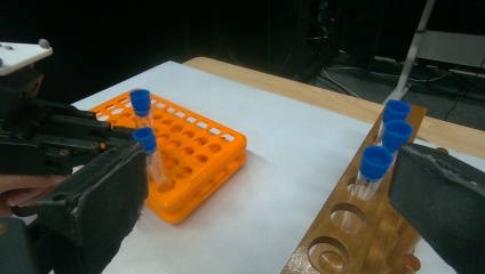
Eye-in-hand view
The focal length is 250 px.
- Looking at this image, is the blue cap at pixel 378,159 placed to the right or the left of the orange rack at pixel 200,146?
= right
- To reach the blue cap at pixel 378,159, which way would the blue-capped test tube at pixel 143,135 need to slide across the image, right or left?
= right
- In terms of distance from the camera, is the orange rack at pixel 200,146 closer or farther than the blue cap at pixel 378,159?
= farther
